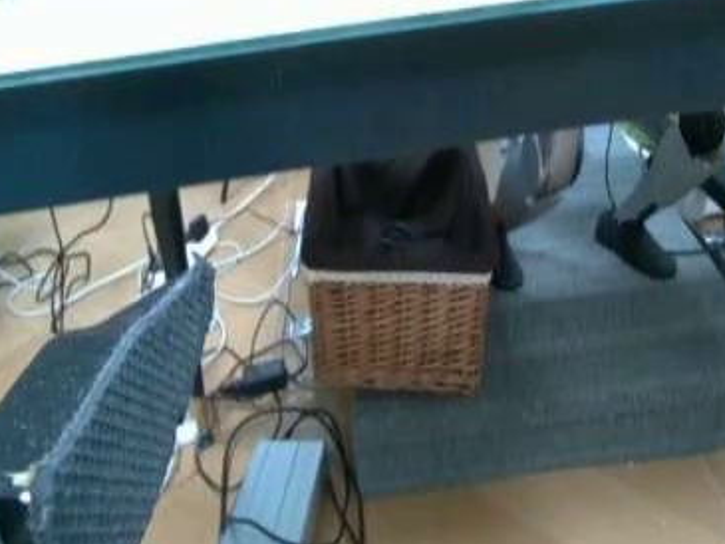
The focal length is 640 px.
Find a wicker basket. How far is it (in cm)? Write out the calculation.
Pixel: (390, 330)
Opposite edges: (314, 329), (485, 335)
Apparent span = √((485 − 314)² + (335 − 329)²) = 171 px
Physical span ≈ 29.0 cm
Distance from the camera = focal length × physical span / apparent span = 640 × 29.0 / 171 = 108.5 cm
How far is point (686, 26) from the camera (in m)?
0.24
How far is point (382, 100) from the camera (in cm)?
24.6
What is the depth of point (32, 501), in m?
0.07
